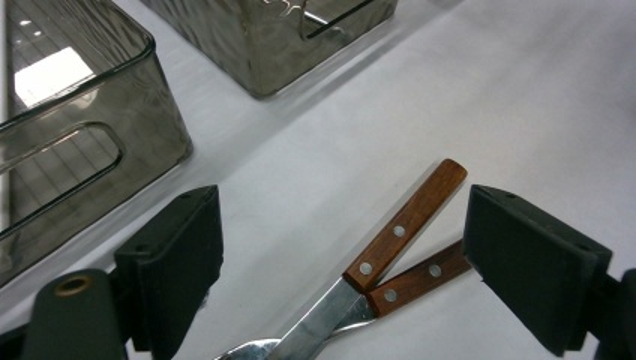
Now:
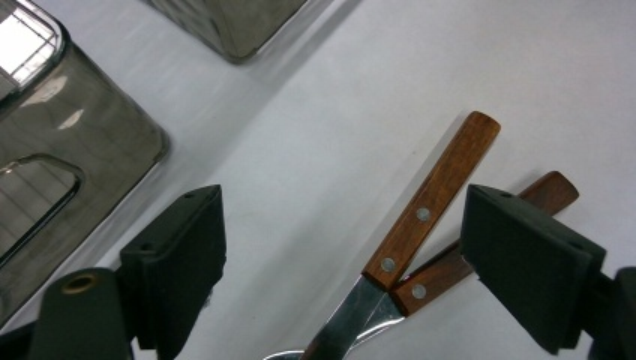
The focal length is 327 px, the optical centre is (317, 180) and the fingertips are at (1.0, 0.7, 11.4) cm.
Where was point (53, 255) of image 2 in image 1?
[70, 225]
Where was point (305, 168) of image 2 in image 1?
[303, 186]
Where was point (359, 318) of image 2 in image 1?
[335, 314]
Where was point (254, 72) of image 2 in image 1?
[271, 107]
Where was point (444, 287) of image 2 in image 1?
[414, 294]
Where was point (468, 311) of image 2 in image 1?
[434, 320]
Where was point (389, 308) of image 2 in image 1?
[363, 308]
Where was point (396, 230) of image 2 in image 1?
[375, 241]
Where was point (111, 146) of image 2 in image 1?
[155, 135]
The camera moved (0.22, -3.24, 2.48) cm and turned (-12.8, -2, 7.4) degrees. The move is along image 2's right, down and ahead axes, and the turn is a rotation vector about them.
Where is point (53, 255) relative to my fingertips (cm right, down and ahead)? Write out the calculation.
Match in image 1: (70, 225)
Lens distortion: small
Without the rotation = (70, 225) rotated by (12.8, 2, -7.4) degrees = (94, 181)
Disparity in y = 181 − 255 = -74 px
Pixels from centre = 181 − 180 = 1 px
Depth = (focal length × move down − pixels from centre × move ahead) / disparity = (327 × (-3.24) − 1 × 2.48) / (-74) = (-1059.48 − 2.48) / (-74) = -1061.96 / (-74) = 14.4 cm
Right of the camera ≈ -11.8 cm
Down from the camera ≈ 3.3 cm
Offset = (right, down, depth) − fingertips = (-11.8, 3.3, 14.4) − (1.0, 0.7, 11.4) = (-12.8, 2.6, 3.0) cm
Between the fingers? no
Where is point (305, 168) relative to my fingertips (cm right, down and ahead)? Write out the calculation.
Match in image 1: (303, 186)
Lens distortion: small
Without the rotation = (303, 186) rotated by (12.8, 2, -7.4) degrees = (310, 113)
Disparity in y = 113 − 168 = -55 px
Pixels from centre = 113 − 180 = -67 px
Depth = (focal length × move down − pixels from centre × move ahead) / disparity = (327 × (-3.24) − (-67) × 2.48) / (-55) = (-1059.48 − (-166.16)) / (-55) = -893.32 / (-55) = 16.2 cm
Right of the camera = (x − centre x) × depth / focal length = (305 − 317) × 16.2 / 327 = -0.6 cm
Down from the camera = (y − centre y) × depth / focal length = (168 − 180) × 16.2 / 327 = -0.6 cm
Offset = (right, down, depth) − fingertips = (-0.6, -0.6, 16.2) − (1.0, 0.7, 11.4) = (-1.6, -1.3, 4.8) cm
Between the fingers? no
